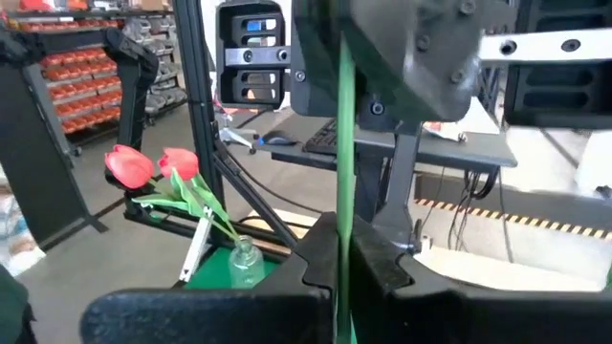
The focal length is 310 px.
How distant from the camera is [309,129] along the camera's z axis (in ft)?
3.698

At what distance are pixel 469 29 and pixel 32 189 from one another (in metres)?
2.339

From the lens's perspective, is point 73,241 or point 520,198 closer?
point 73,241

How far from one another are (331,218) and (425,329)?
5.6 centimetres

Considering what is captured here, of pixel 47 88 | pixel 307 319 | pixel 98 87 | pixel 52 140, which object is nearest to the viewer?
pixel 307 319

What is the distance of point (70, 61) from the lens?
2.747 meters

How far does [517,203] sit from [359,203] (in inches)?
83.87

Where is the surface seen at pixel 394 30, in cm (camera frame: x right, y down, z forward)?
(2.2, -3.7, 8.0)

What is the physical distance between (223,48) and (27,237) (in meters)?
2.267

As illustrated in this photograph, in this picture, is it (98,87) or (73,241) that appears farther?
(98,87)

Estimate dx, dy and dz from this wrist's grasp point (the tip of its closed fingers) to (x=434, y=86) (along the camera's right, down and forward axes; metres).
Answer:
(0.035, -0.051, 0.003)

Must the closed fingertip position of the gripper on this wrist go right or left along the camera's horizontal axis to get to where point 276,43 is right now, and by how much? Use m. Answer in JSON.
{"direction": "left", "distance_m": 0.029}

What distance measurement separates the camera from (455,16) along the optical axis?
112mm

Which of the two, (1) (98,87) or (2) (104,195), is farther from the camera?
(1) (98,87)

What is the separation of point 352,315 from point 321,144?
931 millimetres

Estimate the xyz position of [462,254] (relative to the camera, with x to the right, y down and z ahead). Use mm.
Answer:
(342, 181, 689)

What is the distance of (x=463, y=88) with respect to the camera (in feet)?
0.384

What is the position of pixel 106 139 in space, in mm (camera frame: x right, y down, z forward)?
(-2188, -367, 3296)

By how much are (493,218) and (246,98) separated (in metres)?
2.570

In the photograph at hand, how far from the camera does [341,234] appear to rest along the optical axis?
8.6cm

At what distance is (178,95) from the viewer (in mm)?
3932

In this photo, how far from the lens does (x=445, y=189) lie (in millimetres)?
2548

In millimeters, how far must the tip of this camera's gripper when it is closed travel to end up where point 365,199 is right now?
899

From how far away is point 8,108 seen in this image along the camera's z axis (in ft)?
5.271

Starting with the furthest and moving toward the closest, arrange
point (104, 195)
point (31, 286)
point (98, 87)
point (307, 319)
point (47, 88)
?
point (98, 87) > point (47, 88) > point (104, 195) > point (31, 286) > point (307, 319)

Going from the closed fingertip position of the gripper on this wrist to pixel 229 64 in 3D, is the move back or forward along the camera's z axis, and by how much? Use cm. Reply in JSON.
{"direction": "forward", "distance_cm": 5.9}

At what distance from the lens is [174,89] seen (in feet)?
12.793
